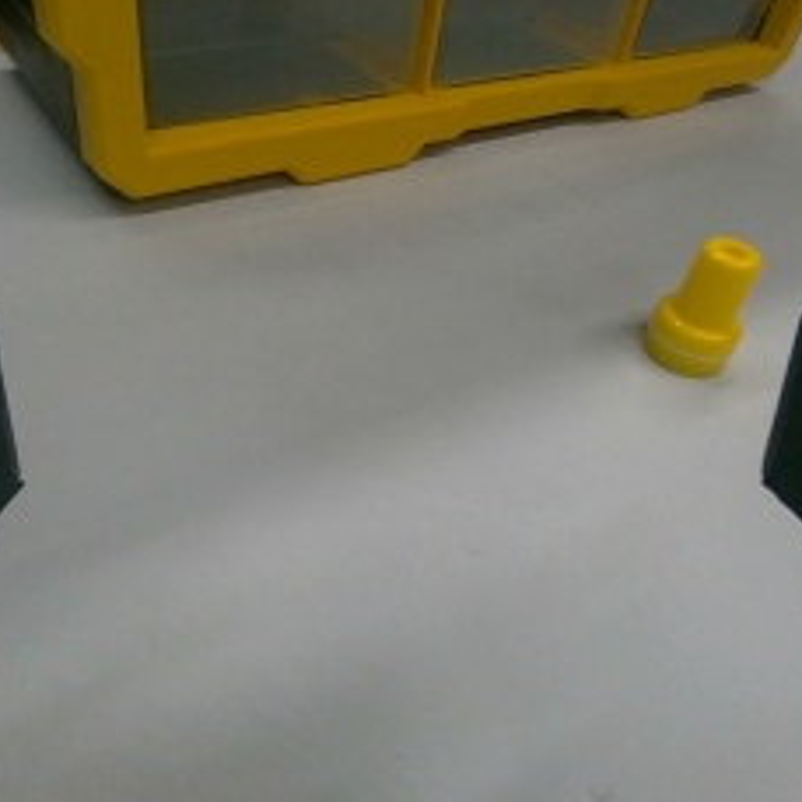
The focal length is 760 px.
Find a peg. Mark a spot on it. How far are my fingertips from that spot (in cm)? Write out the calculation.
Where the fingertips would meet: pixel (388, 349), depth ~ 10.8 cm
Peg: pixel (705, 309), depth ~ 22.5 cm
Ahead = object depth - fingertip depth = 22.5 - 10.8 = 11.7 cm
Right of the fingertips ~ 9.9 cm
Down from the fingertips ~ -1.7 cm
Total distance = sqrt(ahead**2 + right**2 + down**2) = sqrt(11.7**2 + 9.9**2 + (-1.7)**2) = 15.4 cm
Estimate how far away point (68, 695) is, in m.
0.141
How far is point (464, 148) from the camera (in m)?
0.339
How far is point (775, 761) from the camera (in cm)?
14.7
